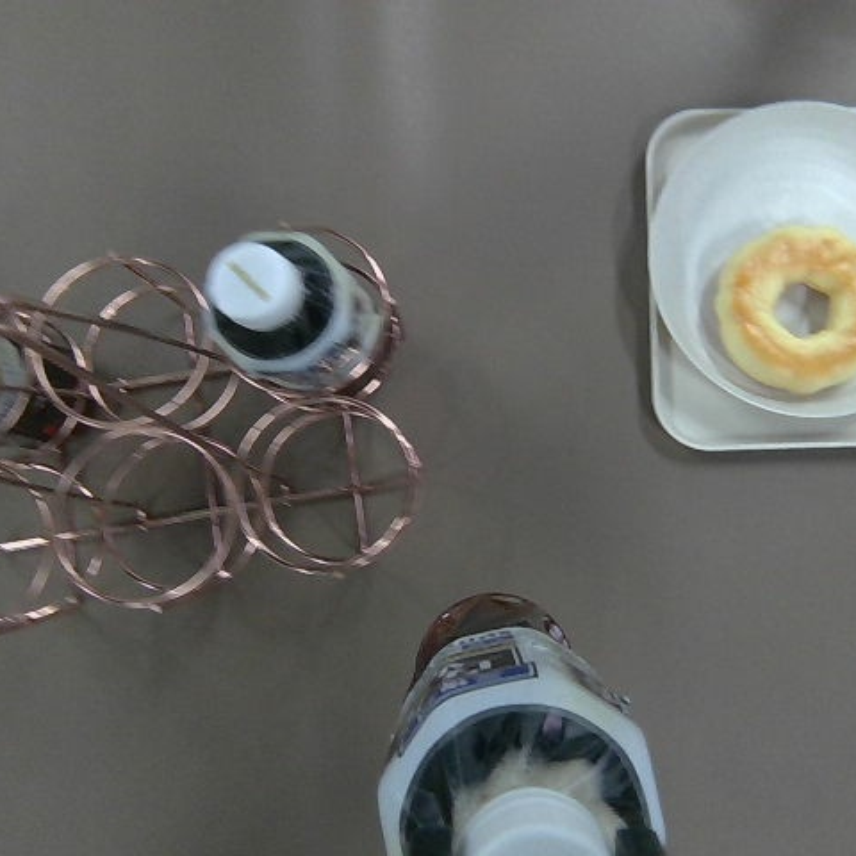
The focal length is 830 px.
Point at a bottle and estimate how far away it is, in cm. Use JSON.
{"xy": [291, 316], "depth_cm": 31.6}
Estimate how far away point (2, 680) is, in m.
0.488
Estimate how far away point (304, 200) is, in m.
0.520
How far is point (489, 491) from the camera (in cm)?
50.8
